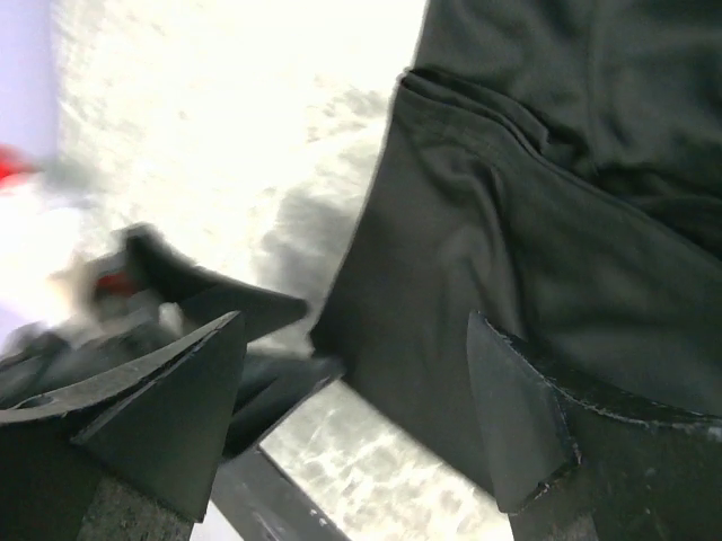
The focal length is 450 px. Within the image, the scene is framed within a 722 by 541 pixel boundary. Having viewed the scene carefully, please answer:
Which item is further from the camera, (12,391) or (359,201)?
(359,201)

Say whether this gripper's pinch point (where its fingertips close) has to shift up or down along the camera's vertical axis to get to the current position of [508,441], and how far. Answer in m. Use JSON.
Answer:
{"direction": "down", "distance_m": 0.022}

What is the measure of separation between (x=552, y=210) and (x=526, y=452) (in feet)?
0.45

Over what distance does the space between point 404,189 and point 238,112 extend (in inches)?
6.05

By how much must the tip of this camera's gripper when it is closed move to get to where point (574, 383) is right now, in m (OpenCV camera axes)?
(0.045, 0.004, -0.063)

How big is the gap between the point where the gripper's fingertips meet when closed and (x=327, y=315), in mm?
161

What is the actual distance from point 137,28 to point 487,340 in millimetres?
418

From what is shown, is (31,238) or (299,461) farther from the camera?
(299,461)

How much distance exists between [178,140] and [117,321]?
232 millimetres

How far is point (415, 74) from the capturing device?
226 millimetres

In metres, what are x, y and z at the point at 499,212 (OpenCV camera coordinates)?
(0.063, -0.027, 0.216)

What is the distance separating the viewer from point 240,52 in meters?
0.31

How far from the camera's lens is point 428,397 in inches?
10.58

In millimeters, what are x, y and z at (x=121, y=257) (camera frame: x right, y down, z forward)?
(-133, -6, 234)

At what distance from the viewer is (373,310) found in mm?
283

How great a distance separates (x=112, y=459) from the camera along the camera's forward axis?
0.241 ft

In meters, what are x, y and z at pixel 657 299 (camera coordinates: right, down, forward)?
(0.120, 0.013, 0.184)

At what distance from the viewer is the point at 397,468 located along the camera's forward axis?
30.0cm

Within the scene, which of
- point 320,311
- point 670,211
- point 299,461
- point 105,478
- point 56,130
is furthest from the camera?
point 56,130

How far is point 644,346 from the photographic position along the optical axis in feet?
0.62

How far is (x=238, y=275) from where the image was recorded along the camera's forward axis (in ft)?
1.20

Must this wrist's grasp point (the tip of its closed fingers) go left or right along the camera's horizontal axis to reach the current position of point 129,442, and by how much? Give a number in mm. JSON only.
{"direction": "left", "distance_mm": 38}

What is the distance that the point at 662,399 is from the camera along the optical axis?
0.616 ft

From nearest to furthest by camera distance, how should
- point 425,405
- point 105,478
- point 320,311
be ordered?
1. point 105,478
2. point 425,405
3. point 320,311

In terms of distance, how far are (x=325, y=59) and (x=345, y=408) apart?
0.765ft

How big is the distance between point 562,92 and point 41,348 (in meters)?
0.27

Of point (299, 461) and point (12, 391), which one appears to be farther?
point (299, 461)
